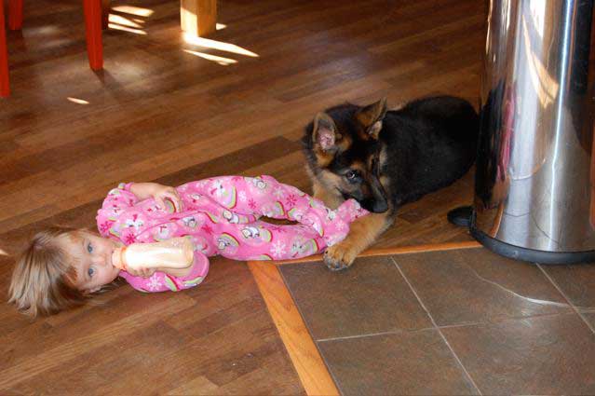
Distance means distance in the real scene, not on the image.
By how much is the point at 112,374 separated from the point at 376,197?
1073 millimetres

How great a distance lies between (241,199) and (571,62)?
1.14 meters

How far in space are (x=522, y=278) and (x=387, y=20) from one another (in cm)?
265

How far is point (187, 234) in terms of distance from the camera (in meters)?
2.76

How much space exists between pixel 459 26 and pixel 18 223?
2.92 meters

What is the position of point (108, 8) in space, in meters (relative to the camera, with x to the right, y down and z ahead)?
(-1.06, -1.06, 4.86)

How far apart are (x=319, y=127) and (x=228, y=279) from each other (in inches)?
23.4

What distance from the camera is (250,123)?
3.87 meters

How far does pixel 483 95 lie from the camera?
2.85 meters

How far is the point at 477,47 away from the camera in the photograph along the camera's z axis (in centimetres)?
469

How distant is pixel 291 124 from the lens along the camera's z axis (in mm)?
3850

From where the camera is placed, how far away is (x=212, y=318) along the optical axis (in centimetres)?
263

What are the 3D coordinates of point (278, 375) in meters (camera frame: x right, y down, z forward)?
(-0.05, 0.49, 2.38)

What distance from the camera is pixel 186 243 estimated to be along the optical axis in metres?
2.60

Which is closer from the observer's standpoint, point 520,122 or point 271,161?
point 520,122

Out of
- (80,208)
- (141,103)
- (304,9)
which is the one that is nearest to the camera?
(80,208)

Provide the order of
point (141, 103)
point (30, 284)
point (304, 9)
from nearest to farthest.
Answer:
point (30, 284) < point (141, 103) < point (304, 9)

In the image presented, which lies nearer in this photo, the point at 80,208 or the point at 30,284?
the point at 30,284

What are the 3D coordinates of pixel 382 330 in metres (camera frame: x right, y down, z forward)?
(0.25, 0.39, 2.56)

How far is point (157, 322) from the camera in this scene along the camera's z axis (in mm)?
2615

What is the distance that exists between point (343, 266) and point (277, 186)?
389mm

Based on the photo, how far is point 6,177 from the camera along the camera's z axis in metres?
3.45

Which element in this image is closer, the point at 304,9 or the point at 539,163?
the point at 539,163
